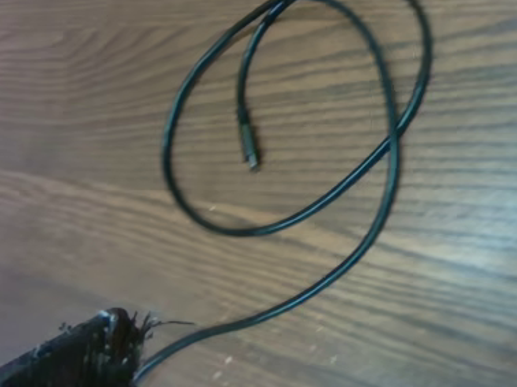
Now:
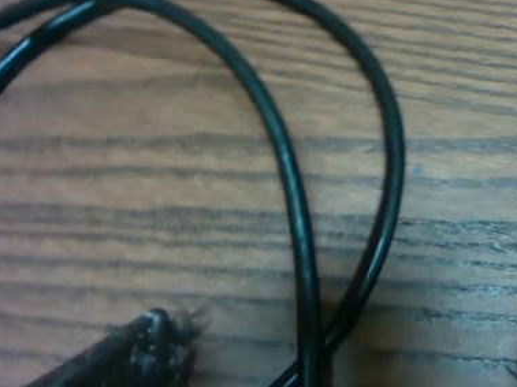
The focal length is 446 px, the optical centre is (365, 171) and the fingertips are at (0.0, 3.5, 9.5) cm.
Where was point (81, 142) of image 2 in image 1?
[292, 64]
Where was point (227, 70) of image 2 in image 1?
[347, 20]
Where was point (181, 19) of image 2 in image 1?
out of view
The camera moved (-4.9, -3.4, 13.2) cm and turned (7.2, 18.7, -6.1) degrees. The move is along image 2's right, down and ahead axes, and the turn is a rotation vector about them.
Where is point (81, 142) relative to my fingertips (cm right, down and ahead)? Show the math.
Same point in image 1: (292, 64)
Lens distortion: small
With the camera's turn undone = (292, 64) rotated by (-7.2, -18.7, 6.1) degrees = (143, 98)
Shift in x = 143 − 81 = 62 px
Pixels from centre = 143 − 365 = -222 px
Depth = (focal length × move right − pixels from centre × move ahead) / shift = (446 × (-4.9) − (-222) × 13.2) / 62 = (-2185.4 − (-2930.4)) / 62 = 745 / 62 = 12.0 cm
Right of the camera = (x − centre x) × depth / focal length = (81 − 365) × 12.0 / 446 = -7.6 cm
Down from the camera = (y − centre y) × depth / focal length = (142 − 171) × 12.0 / 446 = -0.8 cm
Offset = (right, down, depth) − fingertips = (-7.6, -0.8, 12.0) − (0.0, 3.5, 9.5) = (-7.6, -4.3, 2.5) cm
If I closed now, would that point be between the fingertips? no
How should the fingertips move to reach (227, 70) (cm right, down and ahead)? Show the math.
Same point in image 1: (347, 20)
Lens distortion: small, but the parallax is too slight for a reliable depth
Depth ≈ 12.8 cm
Right of the camera = (x − centre x) × depth / focal length = (227 − 365) × 12.8 / 446 = -4.0 cm
Down from the camera = (y − centre y) × depth / focal length = (70 − 171) × 12.8 / 446 = -2.9 cm
Offset = (right, down, depth) − fingertips = (-4.0, -2.9, 12.8) − (0.0, 3.5, 9.5) = (-4.0, -6.4, 3.3) cm
If I closed now, would that point be between the fingertips? no
